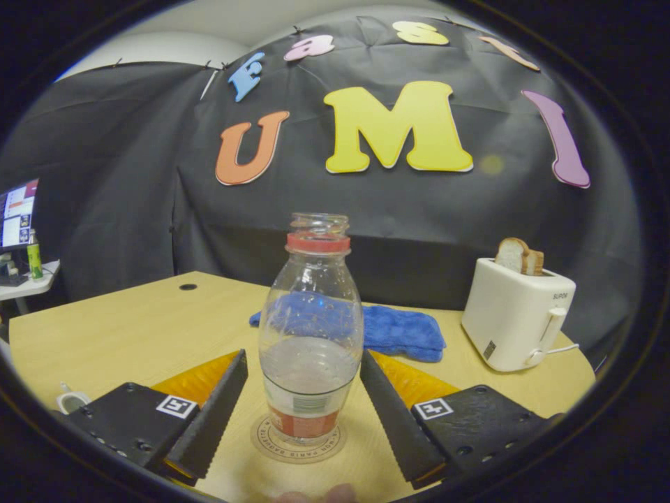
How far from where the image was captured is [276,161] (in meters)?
0.628

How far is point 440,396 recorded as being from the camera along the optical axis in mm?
77

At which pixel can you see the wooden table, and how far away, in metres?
(138, 328), 0.291 metres

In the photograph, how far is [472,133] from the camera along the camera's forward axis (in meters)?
0.382

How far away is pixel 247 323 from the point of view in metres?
0.398

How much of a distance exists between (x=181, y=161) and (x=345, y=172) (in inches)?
37.25

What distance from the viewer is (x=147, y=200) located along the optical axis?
0.781 metres

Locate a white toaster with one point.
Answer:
(515, 321)

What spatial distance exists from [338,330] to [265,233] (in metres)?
0.586

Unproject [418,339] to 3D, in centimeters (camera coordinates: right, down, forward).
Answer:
(14.7, 16.6, 33.8)

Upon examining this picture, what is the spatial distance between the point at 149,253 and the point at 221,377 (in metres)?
1.102

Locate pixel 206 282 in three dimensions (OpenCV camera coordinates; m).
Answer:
(-0.415, 0.115, 0.639)

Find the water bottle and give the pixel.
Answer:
[311,328]

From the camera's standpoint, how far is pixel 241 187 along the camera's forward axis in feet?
2.271

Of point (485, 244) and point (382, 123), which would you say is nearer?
point (485, 244)

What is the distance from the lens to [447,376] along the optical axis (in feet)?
0.835

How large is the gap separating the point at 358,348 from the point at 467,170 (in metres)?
0.486

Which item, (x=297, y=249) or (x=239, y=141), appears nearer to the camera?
(x=297, y=249)

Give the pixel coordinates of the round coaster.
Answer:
(299, 454)

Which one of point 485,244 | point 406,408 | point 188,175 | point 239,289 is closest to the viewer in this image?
point 406,408

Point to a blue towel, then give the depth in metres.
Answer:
(400, 331), 0.367 metres

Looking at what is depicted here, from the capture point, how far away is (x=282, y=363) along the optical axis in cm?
10.4
